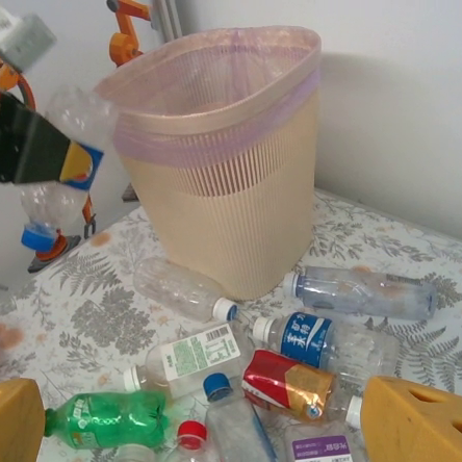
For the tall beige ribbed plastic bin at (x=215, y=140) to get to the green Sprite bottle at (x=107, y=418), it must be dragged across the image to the left.
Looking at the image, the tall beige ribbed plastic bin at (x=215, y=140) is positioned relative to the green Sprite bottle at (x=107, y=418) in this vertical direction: up.
